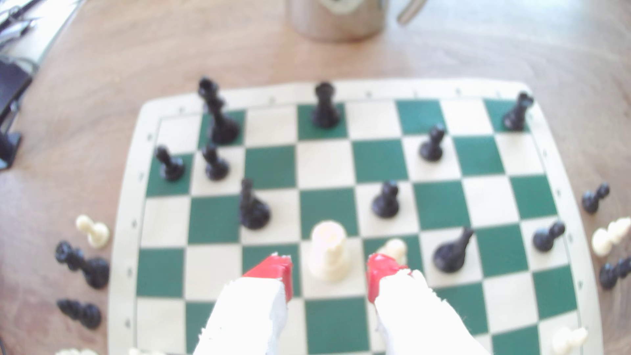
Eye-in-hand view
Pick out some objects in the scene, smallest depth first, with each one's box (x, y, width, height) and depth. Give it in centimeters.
- black chess piece: [57, 299, 44, 30], 21.1 cm
- white chess piece: [376, 238, 31, 27], 22.0 cm
- white chess piece: [308, 221, 42, 61], 22.2 cm
- black chess piece: [599, 257, 32, 33], 22.3 cm
- black chess piece: [433, 227, 41, 46], 22.6 cm
- black chess piece: [55, 241, 54, 48], 22.7 cm
- black chess piece: [532, 221, 33, 31], 24.0 cm
- white chess piece: [76, 215, 34, 33], 24.4 cm
- black chess piece: [239, 178, 32, 52], 24.4 cm
- black chess piece: [371, 180, 28, 38], 25.1 cm
- black chess piece: [581, 182, 29, 32], 25.5 cm
- green white chessboard: [108, 80, 495, 275], 26.0 cm
- black chess piece: [202, 143, 27, 38], 26.8 cm
- black chess piece: [155, 145, 30, 36], 27.0 cm
- black chess piece: [419, 124, 26, 38], 27.6 cm
- black chess piece: [198, 76, 42, 69], 28.2 cm
- black chess piece: [311, 82, 29, 47], 28.5 cm
- black chess piece: [502, 92, 32, 39], 28.9 cm

